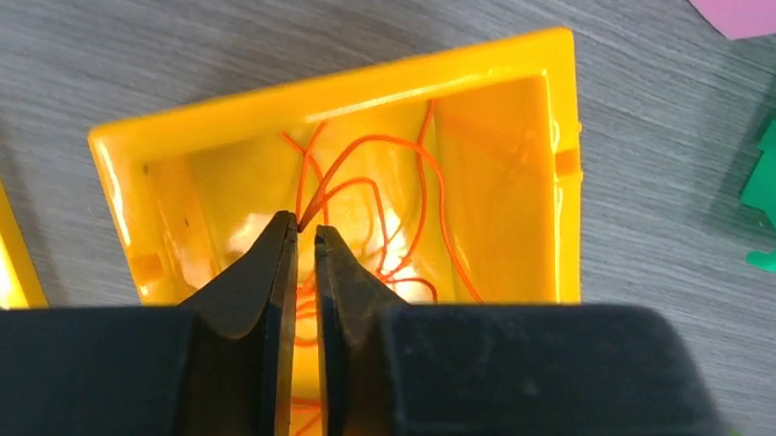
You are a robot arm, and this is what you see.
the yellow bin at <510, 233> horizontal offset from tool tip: 63 mm right
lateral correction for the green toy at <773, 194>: 211 mm right
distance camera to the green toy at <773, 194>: 225 mm
